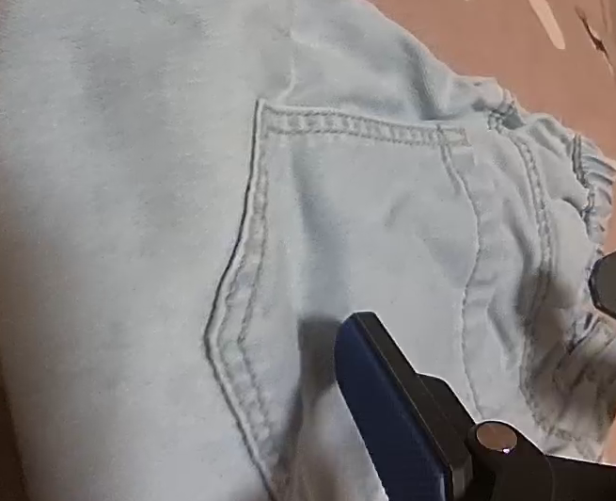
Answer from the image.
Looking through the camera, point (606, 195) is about twenty-one centimetres away.
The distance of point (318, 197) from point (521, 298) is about nine centimetres.
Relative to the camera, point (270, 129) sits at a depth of eleven centimetres.
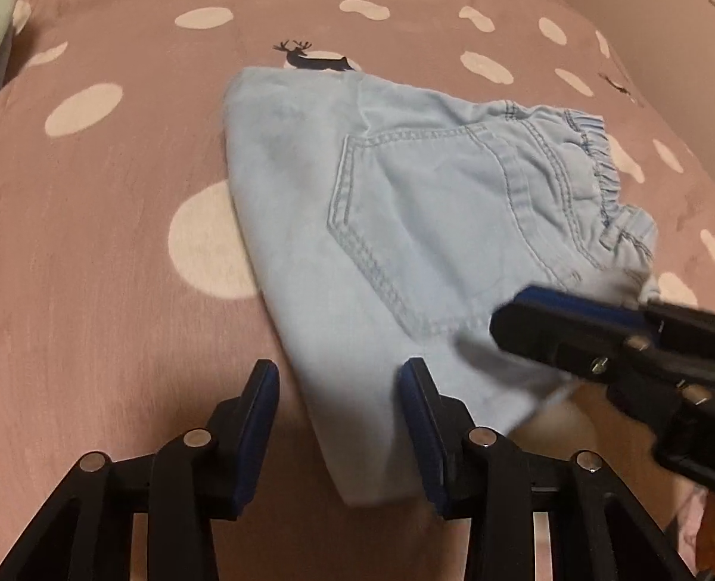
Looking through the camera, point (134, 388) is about twelve centimetres away.
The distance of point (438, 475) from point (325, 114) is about fifteen centimetres.
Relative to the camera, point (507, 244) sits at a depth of sixteen centimetres.
